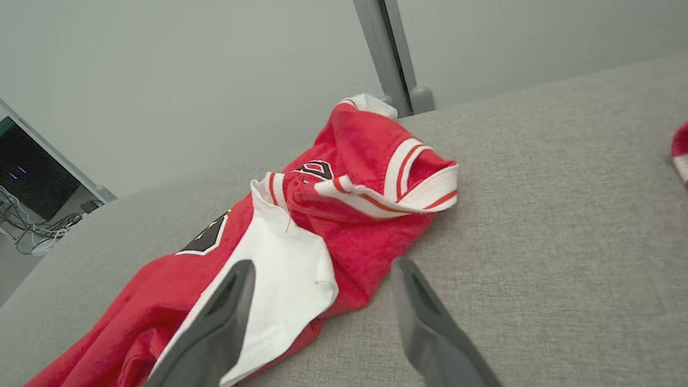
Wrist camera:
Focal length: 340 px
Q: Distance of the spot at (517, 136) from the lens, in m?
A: 0.270 meters or so.
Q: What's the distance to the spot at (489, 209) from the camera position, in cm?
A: It's about 21.9 centimeters away.
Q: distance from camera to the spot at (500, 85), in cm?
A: It's 64.5 centimeters away.
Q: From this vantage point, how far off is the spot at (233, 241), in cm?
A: Roughly 22.6 centimeters.
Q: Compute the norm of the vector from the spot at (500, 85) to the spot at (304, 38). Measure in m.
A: I get 0.359 meters.
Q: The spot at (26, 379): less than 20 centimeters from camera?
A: nope
